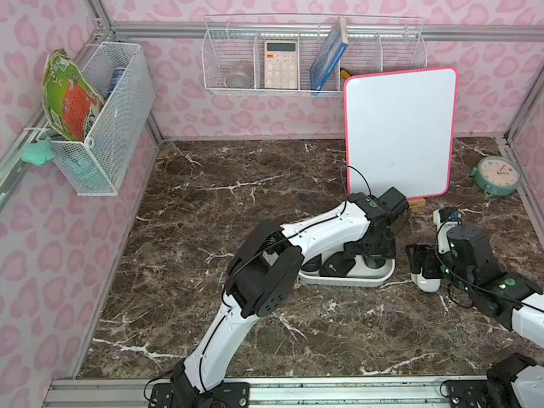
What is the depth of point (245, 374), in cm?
78.9
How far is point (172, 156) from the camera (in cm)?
119.6
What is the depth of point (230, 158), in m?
1.18
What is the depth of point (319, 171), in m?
1.14
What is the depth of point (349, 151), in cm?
93.3
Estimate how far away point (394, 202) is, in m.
0.77
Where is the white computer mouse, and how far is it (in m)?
(428, 285), 0.898 m
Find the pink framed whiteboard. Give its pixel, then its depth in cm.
(400, 130), 91.3 cm
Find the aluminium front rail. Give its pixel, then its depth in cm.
(410, 401), 76.3 cm
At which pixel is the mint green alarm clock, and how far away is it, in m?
(495, 176), 1.090 m
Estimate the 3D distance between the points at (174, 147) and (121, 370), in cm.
65.8
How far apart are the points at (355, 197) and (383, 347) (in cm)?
36.6
